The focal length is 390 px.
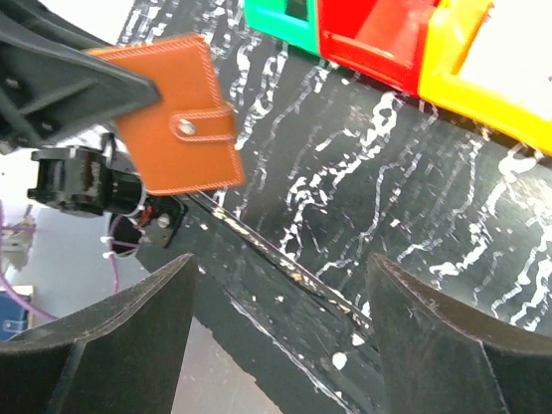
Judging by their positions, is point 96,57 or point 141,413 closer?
point 141,413

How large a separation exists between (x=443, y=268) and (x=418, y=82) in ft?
0.532

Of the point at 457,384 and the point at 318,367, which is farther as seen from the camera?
the point at 318,367

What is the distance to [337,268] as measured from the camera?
1.290 feet

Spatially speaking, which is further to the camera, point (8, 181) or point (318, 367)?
point (8, 181)

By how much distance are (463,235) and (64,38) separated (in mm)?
330

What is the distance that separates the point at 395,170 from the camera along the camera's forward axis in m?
0.374

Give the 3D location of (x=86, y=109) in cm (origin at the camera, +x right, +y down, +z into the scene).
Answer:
(-11.8, -6.0, 24.5)

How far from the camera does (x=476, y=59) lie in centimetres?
33.0

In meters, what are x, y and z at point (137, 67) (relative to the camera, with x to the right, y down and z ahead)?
(-0.082, -0.083, 0.234)

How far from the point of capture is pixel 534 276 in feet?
0.973

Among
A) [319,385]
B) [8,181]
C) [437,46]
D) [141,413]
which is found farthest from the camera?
[8,181]

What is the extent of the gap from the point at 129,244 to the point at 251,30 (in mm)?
352

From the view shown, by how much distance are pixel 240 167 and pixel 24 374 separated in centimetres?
23.1

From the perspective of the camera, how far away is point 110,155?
54.4 cm

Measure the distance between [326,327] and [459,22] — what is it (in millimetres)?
297

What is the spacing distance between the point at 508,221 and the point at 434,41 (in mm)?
156

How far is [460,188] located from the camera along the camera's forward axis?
0.338m

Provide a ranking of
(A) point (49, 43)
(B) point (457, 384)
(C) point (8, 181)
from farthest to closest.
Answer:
(C) point (8, 181) → (A) point (49, 43) → (B) point (457, 384)

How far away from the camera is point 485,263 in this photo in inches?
12.51

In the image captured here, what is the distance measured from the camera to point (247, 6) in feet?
1.480

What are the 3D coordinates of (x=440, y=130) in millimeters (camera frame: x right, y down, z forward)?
(151, -70, 355)

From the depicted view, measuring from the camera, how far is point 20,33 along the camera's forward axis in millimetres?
217
